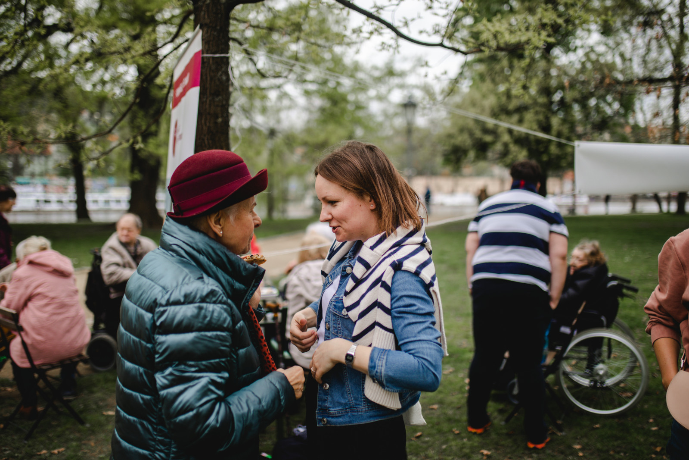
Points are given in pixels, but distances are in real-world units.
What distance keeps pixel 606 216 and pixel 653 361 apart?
55.8ft

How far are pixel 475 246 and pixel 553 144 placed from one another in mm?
13356

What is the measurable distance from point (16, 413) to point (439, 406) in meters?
3.89

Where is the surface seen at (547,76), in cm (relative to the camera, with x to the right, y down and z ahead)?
(636, -478, 1306)

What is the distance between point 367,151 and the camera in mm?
1611

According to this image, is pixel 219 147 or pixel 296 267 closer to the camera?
pixel 219 147

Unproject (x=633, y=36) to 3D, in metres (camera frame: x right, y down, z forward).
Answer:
(5.50, -3.67, 7.96)

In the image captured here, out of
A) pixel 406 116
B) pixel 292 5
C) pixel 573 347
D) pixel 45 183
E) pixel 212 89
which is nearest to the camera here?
pixel 212 89

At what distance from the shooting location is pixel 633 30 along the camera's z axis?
8.53 meters

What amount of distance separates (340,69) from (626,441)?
40.2 ft

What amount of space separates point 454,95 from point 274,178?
477 inches

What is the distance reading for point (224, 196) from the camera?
1405mm

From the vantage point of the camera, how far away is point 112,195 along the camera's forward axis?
1788 inches

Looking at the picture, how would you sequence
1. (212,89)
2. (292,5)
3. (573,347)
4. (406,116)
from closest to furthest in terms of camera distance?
(212,89) → (573,347) → (292,5) → (406,116)

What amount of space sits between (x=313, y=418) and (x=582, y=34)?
12953mm

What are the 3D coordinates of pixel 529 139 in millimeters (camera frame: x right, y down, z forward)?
(6961, -3403, 15734)

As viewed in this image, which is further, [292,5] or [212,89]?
[292,5]

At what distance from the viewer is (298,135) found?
15523 millimetres

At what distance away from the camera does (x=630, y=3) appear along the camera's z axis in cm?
866

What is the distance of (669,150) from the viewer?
2.64 m

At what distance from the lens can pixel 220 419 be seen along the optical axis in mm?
1244

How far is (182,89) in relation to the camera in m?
3.14
